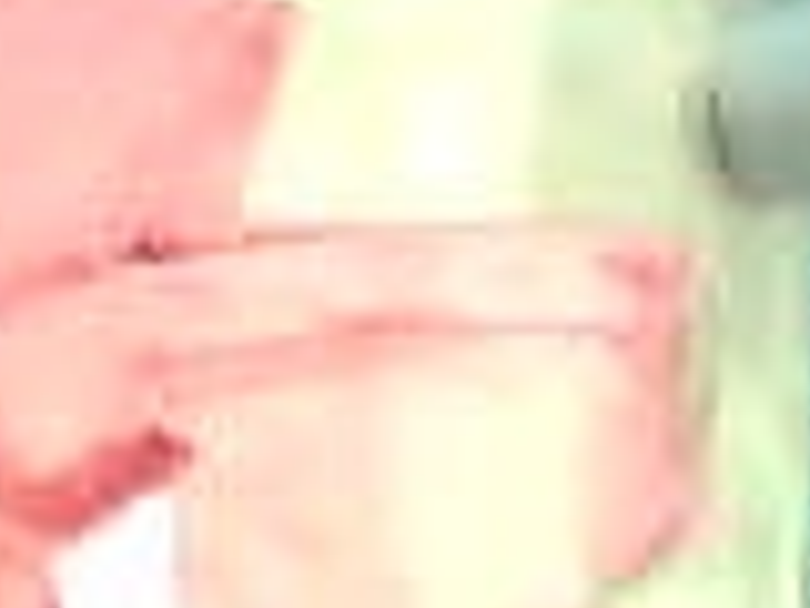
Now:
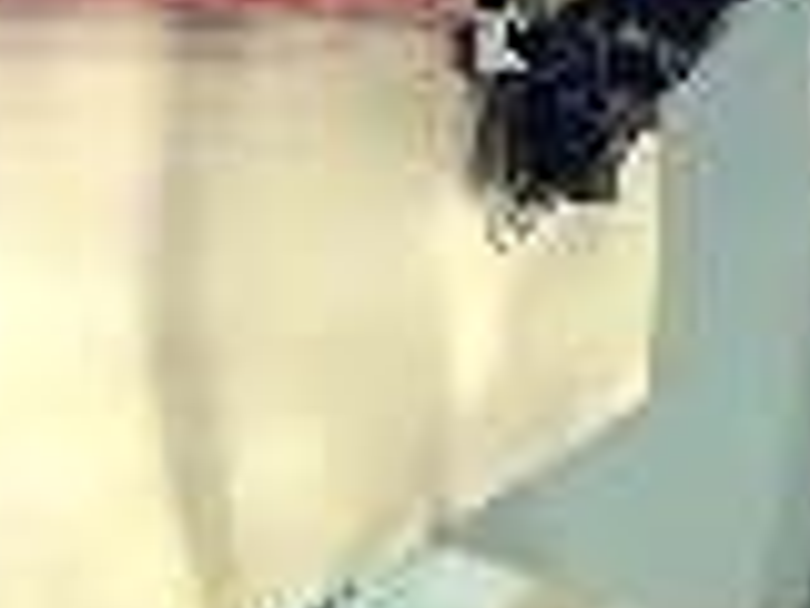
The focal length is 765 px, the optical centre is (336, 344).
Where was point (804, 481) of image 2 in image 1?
out of view
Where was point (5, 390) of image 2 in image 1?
out of view
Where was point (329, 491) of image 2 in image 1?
out of view
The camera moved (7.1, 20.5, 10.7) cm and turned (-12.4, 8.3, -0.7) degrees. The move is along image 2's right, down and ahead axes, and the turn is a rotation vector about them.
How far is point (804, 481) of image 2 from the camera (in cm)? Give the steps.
Same point in image 1: out of view, so can't triangulate
Estimated depth ~ 103.6 cm
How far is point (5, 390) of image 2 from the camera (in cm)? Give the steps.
Same point in image 1: out of view, so can't triangulate
Estimated depth ~ 26.7 cm
